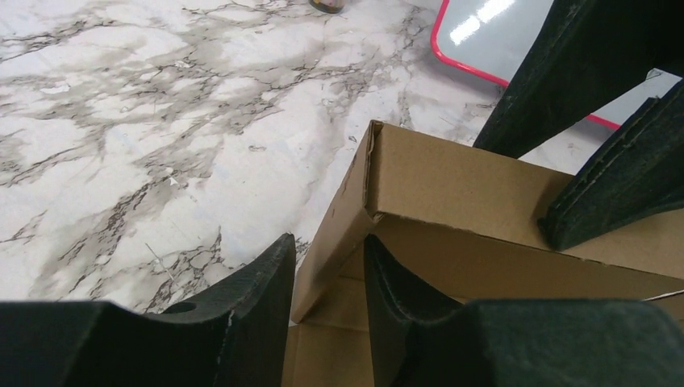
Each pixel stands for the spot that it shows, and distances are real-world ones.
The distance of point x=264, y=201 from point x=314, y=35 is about 0.219 metres.
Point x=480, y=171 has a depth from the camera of 0.102 metres.
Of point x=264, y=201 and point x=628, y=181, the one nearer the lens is point x=628, y=181.
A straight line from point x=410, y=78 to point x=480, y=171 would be 0.293 metres long.
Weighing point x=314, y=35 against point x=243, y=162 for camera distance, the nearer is point x=243, y=162.
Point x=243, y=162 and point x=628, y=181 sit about 0.213 metres from each other.
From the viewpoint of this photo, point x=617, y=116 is 0.383 metres away.
